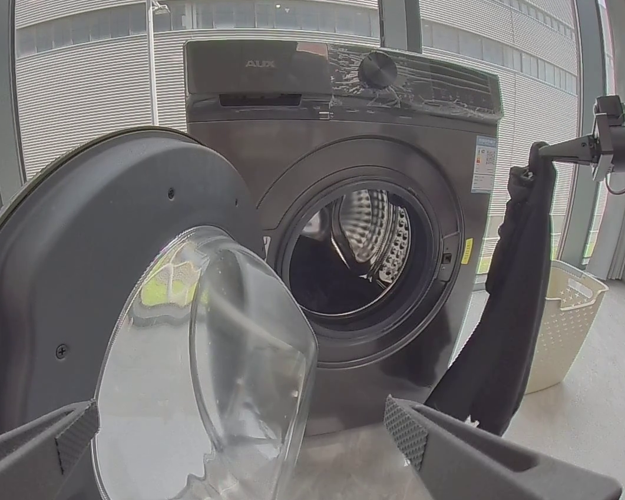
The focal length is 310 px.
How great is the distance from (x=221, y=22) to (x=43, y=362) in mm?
1171

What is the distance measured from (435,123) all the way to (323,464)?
754 mm

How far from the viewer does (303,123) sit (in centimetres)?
45.2

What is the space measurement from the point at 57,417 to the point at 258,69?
461 millimetres

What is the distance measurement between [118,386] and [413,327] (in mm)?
624

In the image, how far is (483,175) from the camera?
594 millimetres

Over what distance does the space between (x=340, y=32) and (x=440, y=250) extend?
0.912 metres

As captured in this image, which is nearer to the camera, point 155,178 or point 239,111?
point 155,178

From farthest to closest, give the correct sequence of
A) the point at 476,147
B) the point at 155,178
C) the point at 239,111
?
the point at 476,147 → the point at 239,111 → the point at 155,178

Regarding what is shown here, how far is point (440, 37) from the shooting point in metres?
1.124

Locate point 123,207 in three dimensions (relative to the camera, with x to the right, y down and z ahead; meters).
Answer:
(-0.108, -0.025, 0.153)

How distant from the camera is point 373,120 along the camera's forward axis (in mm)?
483

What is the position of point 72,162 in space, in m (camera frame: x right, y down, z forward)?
(-0.131, -0.051, 0.133)

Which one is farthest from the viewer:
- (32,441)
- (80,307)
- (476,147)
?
(476,147)

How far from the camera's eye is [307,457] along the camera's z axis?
2.159 feet

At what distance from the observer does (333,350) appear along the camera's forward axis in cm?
62.1

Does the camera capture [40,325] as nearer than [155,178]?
Yes

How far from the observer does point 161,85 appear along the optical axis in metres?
0.889

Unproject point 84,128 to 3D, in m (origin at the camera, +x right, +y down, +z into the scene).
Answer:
(-0.790, -0.449, 0.847)

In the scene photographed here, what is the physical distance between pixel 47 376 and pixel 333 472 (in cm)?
71.5

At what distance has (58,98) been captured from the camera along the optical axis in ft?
2.545

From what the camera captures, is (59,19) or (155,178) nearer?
(155,178)

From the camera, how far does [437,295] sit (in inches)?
26.08
